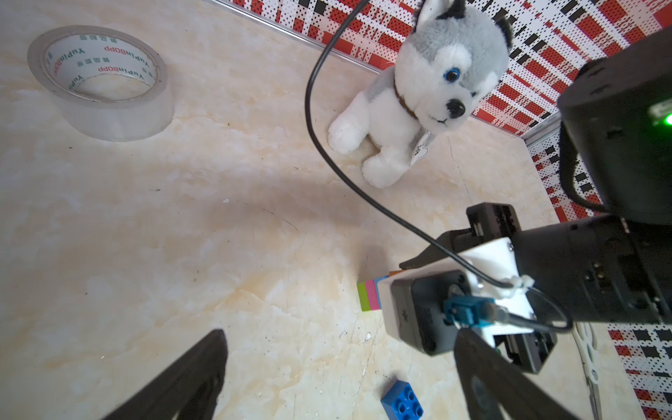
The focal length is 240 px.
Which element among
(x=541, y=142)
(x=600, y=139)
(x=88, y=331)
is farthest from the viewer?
(x=541, y=142)

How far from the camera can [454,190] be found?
1.533 feet

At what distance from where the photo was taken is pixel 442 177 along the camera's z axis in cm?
46.4

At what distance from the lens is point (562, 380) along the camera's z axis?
1.304ft

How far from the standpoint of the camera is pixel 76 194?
0.213m

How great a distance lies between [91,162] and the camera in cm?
22.7

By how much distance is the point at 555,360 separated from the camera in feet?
1.341

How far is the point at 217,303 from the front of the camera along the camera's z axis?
0.229 m

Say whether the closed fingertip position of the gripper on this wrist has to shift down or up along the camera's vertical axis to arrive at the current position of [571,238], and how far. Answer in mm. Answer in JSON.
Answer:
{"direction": "up", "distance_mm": 33}

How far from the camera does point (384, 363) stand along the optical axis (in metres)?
0.278

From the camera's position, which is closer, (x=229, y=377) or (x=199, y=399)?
(x=199, y=399)

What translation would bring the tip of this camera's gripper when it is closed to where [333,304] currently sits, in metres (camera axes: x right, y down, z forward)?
(-0.008, 0.056, 0.182)

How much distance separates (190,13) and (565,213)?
3.134 ft

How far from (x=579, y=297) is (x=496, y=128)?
0.662 meters

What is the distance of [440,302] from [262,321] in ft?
0.627

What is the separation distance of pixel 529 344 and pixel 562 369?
0.418 meters

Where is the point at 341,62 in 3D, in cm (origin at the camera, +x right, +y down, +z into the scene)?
(0.4, -26.6, 46.3)

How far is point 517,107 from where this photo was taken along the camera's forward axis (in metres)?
0.673

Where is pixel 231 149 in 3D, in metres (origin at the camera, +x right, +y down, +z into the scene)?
(-0.135, -0.067, 0.294)

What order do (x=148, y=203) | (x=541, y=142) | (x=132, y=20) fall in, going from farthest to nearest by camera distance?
(x=541, y=142), (x=132, y=20), (x=148, y=203)

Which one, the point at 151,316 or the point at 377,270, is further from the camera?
the point at 377,270

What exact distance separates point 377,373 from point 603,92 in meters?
0.288

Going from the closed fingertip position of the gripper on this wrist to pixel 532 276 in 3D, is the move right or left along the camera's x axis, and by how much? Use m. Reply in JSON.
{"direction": "right", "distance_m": 0.120}

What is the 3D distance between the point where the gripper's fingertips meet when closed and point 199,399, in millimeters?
52

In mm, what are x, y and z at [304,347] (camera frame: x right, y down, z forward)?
(-37, 137, 247)

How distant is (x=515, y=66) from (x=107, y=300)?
0.821 metres

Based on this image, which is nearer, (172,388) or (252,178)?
(172,388)
